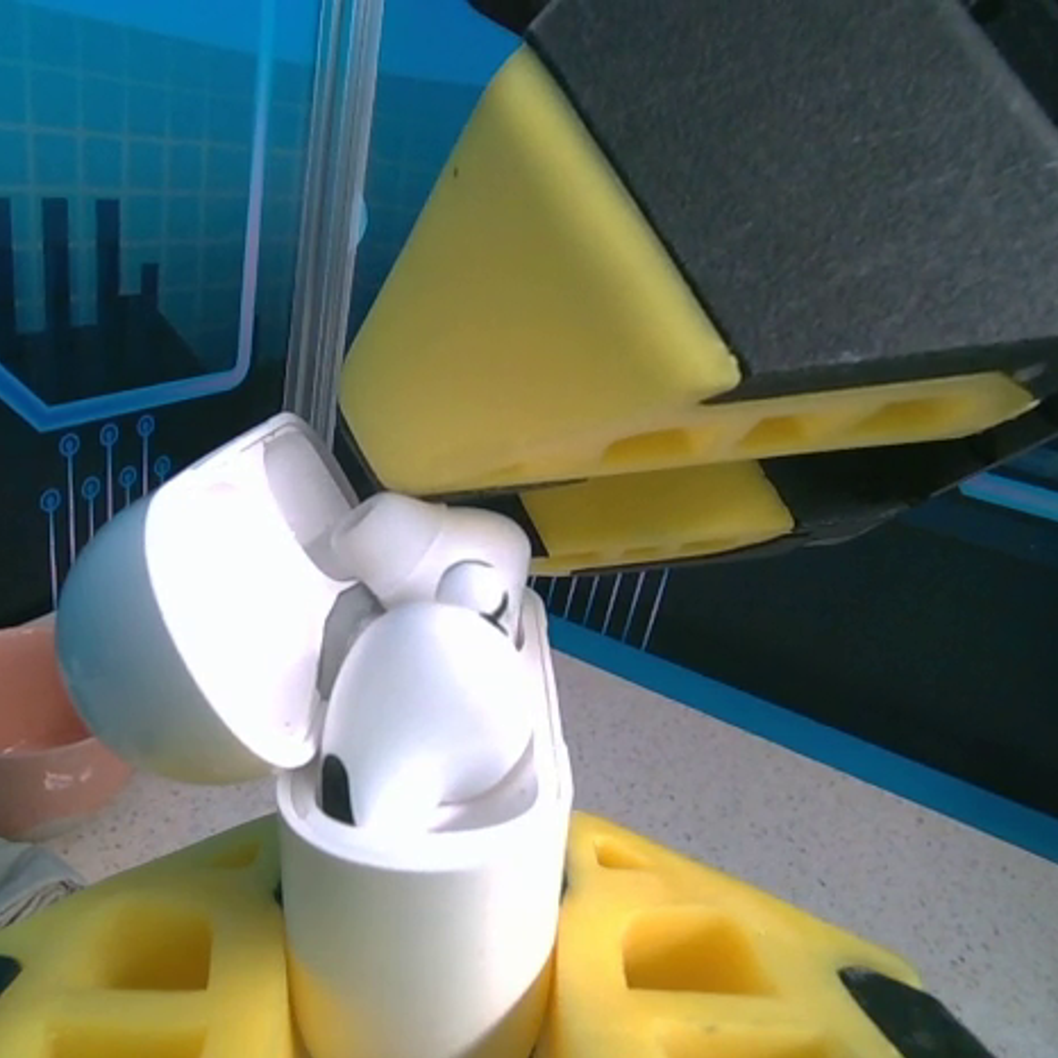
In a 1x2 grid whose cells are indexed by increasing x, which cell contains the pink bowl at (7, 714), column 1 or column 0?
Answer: column 0
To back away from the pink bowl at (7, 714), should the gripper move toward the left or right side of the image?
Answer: right
